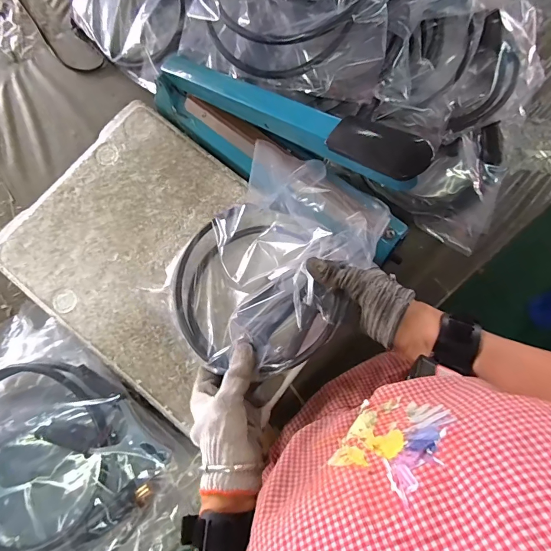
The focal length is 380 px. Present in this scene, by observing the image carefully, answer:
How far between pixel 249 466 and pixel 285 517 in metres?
0.122

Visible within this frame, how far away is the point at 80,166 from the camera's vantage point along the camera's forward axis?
50.4cm

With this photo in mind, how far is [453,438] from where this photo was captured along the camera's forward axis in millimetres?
230

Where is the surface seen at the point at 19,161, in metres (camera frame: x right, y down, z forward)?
(-0.386, -0.172, 0.576)

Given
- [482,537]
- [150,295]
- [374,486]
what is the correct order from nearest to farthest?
[482,537]
[374,486]
[150,295]

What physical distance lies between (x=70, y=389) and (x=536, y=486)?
0.441 meters

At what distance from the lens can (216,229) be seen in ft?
1.545

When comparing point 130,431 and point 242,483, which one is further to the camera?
point 130,431

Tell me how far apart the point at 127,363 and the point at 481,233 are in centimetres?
50.2

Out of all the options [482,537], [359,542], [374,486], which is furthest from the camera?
[374,486]

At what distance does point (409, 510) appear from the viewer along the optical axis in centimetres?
20.5

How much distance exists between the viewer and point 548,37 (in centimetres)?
61.1

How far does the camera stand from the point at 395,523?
20.3 centimetres

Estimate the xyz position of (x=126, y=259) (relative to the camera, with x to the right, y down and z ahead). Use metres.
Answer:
(-0.186, -0.020, 0.478)

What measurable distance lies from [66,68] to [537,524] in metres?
0.760

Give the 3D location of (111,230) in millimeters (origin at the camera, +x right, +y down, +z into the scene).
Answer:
(-209, -57, 486)

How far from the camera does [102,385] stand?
17.60 inches

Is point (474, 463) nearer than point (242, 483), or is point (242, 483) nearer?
point (474, 463)

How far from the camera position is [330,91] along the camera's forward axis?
1.514 ft

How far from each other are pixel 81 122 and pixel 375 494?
24.60 inches

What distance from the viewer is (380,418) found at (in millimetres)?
282

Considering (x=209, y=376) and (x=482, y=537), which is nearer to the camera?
(x=482, y=537)

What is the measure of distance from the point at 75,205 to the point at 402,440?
0.463 metres
